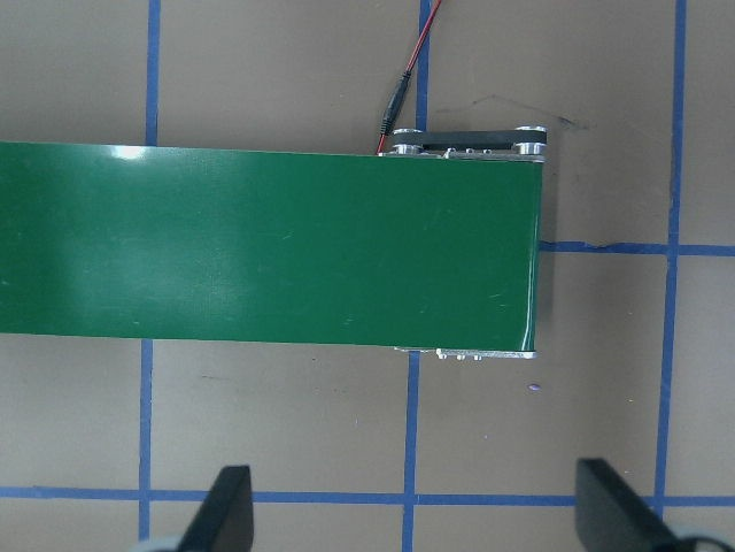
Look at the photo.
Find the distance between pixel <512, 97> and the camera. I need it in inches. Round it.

19

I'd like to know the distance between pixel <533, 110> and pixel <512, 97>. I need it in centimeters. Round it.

2

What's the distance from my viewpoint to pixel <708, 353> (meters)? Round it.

0.50

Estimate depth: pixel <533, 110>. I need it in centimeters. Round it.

49

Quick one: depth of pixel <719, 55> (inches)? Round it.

19

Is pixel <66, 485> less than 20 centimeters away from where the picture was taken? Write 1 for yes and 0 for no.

0

